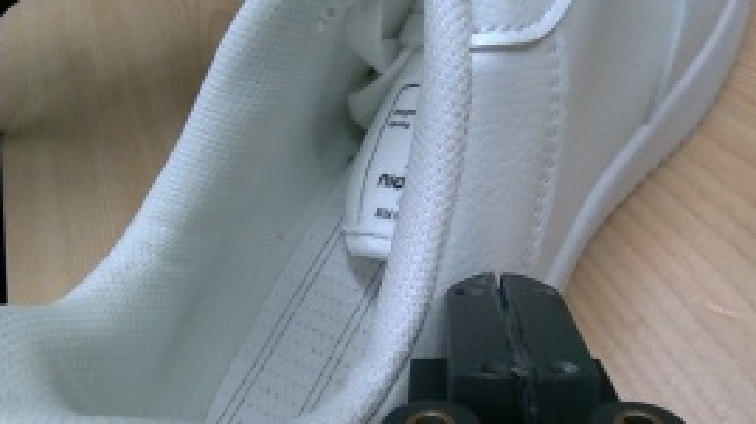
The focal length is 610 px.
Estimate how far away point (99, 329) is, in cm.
14.1
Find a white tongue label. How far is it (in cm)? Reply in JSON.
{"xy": [380, 167], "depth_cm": 17.5}
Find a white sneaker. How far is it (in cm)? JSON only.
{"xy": [178, 394], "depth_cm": 17.3}
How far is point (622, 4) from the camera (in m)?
0.15
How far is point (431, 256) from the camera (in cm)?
11.3
